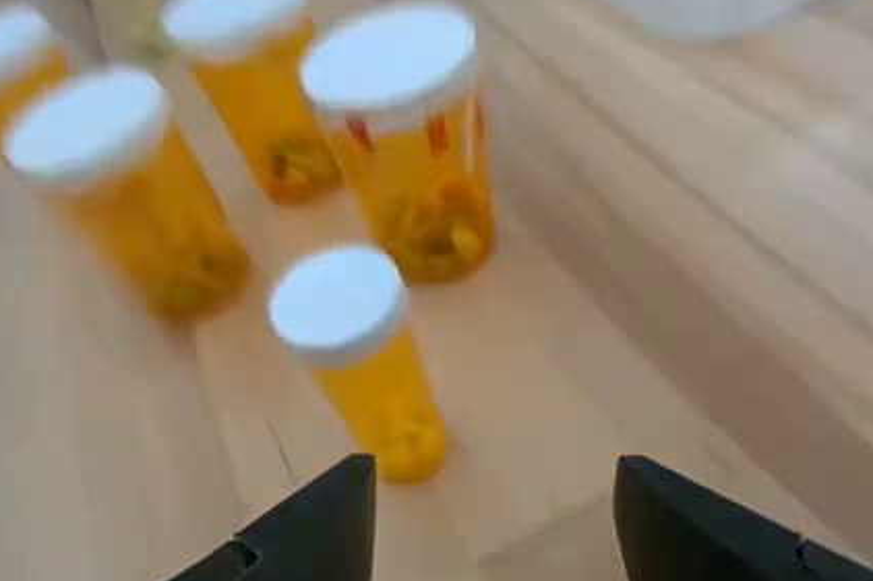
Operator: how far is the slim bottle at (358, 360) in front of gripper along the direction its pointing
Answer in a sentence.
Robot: Along where the gripper points, the separation between its tips and the slim bottle at (358, 360) is 2.9cm.
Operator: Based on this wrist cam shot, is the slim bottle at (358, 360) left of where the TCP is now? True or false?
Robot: true
